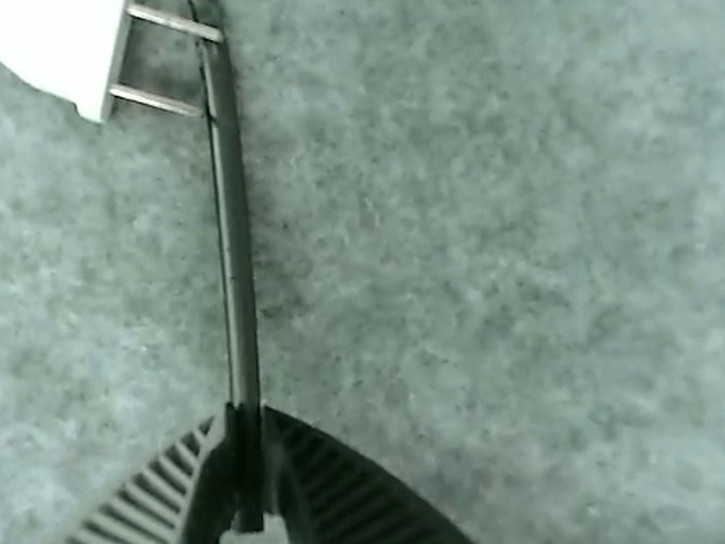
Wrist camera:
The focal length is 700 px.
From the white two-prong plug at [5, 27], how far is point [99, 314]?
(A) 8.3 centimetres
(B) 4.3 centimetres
B
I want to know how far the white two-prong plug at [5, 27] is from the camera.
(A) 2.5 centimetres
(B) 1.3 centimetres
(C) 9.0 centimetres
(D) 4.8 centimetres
C
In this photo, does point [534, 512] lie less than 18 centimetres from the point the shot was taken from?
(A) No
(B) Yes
B
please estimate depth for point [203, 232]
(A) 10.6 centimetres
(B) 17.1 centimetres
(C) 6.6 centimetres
A
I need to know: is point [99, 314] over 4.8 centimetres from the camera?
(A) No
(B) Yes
B
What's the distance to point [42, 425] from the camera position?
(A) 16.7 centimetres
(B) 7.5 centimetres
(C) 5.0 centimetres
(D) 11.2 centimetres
D
